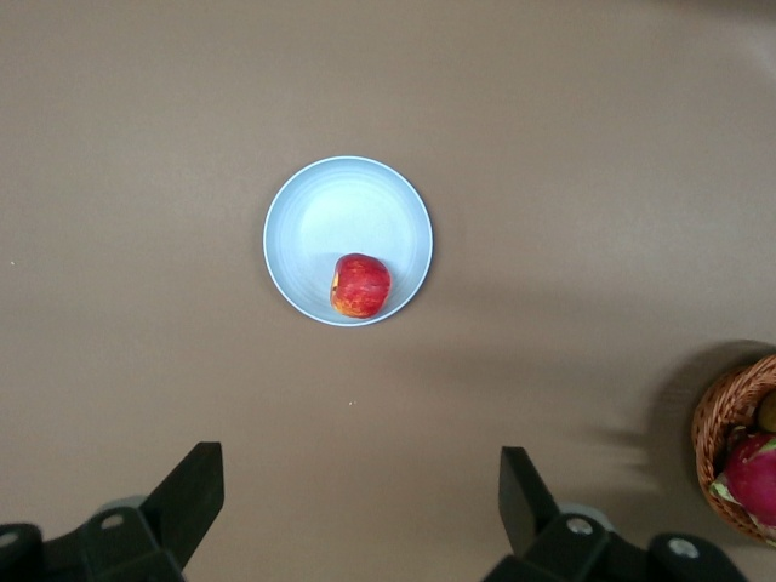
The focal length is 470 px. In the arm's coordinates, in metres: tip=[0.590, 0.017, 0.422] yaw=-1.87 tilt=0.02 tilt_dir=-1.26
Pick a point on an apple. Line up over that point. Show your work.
Apple: pixel (361, 278)
Where the gripper would land: (379, 319)
Gap right in the image ≈ -0.017 m
Gap up in the image ≈ 0.054 m
Image right, in the arm's axes = (cos(yaw), sin(yaw)) = (cos(-1.87), sin(-1.87)) = (-0.295, -0.956)
Image up, in the arm's axes = (-sin(yaw), cos(yaw)) = (0.956, -0.295)
Move = gap right × image right + gap up × image up = -0.017 × (-0.295, -0.956) + 0.054 × (0.956, -0.295) = (0.057, 0.000) m
Target = tip + move = (0.590, 0.017) + (0.057, 0.000) = (0.647, 0.017) m
Length of the move = √(0.057² + 0.000²) = 0.057 m
Lined up before the move (within 0.02 m)? 0.057 ≥ 0.02, so no
